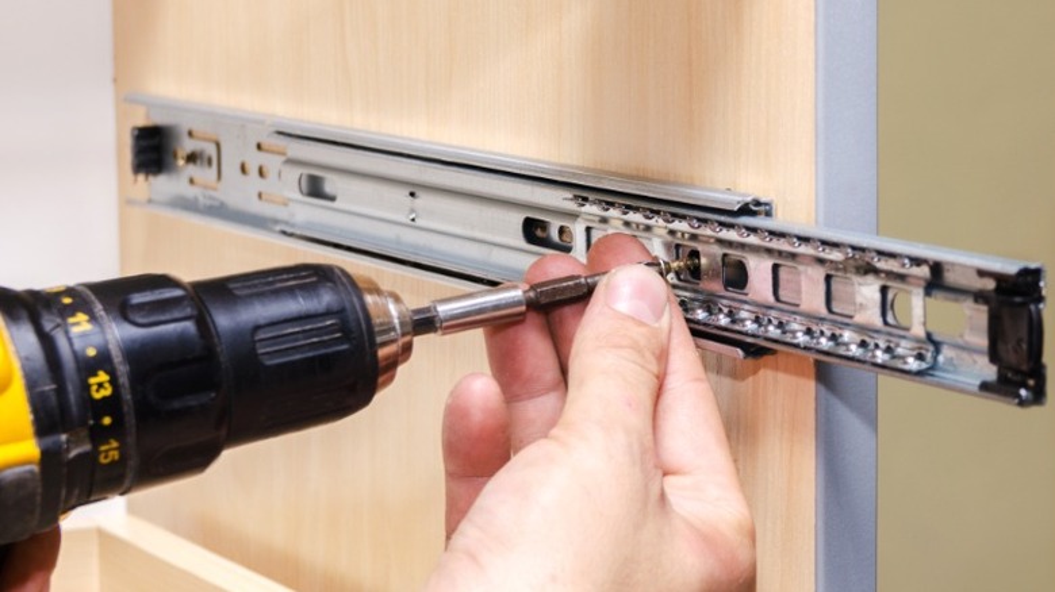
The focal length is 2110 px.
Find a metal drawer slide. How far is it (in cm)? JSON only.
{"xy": [590, 204], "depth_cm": 78.8}
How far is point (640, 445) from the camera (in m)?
0.71
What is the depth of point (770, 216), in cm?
73.6
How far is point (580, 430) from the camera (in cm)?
70.7
